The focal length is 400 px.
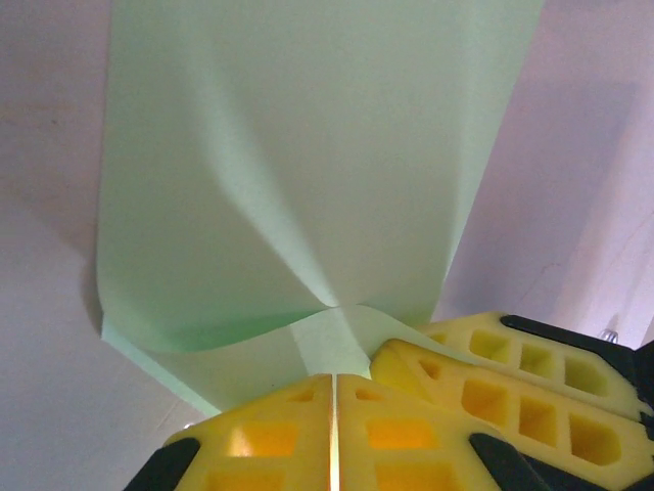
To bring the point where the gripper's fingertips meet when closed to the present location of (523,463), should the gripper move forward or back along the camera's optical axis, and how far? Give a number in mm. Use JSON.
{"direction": "back", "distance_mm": 38}

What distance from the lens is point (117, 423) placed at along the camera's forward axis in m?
0.073

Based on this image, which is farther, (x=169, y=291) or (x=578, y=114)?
(x=578, y=114)

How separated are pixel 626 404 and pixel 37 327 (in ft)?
0.411

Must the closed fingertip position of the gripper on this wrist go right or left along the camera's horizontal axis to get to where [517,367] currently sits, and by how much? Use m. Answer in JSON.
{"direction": "right", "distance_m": 0.048}

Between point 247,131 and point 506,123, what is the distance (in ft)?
0.299

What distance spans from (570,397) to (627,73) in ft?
0.526

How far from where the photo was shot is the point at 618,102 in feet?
0.601

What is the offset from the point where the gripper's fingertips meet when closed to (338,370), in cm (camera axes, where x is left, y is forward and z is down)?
(-0.1, 1.4, -0.1)

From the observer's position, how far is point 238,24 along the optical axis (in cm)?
6.4

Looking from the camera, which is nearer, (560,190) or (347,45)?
(347,45)

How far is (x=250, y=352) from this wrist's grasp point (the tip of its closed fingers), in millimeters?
22

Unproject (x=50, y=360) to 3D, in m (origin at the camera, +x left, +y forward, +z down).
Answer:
(0.044, 0.062, 0.018)

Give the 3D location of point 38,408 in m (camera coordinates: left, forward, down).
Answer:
(0.046, 0.064, 0.026)

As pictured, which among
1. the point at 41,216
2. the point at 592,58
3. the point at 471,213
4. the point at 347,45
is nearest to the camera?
the point at 41,216

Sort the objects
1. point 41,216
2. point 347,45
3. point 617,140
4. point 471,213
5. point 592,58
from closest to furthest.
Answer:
point 41,216 < point 347,45 < point 471,213 < point 592,58 < point 617,140

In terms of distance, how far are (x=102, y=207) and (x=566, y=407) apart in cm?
10.5

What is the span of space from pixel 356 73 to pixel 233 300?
5.3 cm

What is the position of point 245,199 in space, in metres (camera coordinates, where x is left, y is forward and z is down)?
(0.015, 0.076, -0.008)

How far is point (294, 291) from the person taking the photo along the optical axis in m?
0.091

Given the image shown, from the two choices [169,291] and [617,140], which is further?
[617,140]

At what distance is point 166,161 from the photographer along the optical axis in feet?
0.210

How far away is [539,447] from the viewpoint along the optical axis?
0.085 metres

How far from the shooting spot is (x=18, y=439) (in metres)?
0.063

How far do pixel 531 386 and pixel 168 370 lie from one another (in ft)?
0.276

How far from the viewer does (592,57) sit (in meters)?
0.150

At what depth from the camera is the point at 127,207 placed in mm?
62
